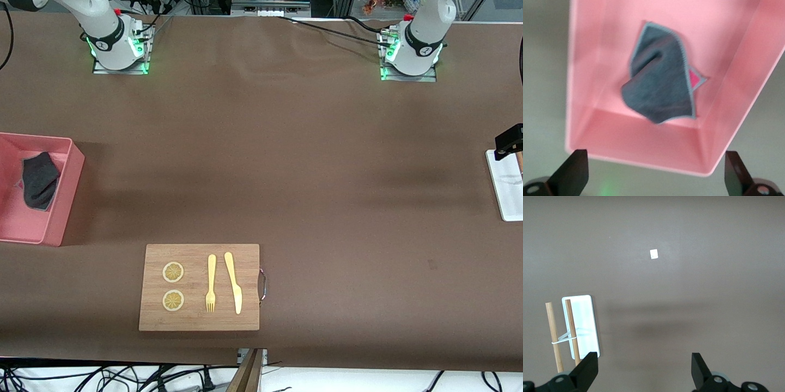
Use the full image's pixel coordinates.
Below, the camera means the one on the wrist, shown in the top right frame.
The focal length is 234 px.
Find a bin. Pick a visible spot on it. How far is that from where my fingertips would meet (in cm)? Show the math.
Where the fingertips would meet: pixel (659, 155), depth ≈ 16.4 cm
Bin: pixel (600, 16), depth ≈ 34.5 cm
Ahead = object depth − fingertip depth = 34.5 − 16.4 = 18.1 cm
Right of the fingertips ≈ -9.8 cm
Down from the fingertips ≈ -14.1 cm
Straight-line distance = √(ahead² + right² + down²) = √(18.1² + (-9.8)² + (-14.1)²) = 24.9 cm
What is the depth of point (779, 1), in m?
0.293
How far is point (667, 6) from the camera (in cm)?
34.4
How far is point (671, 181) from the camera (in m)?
0.569
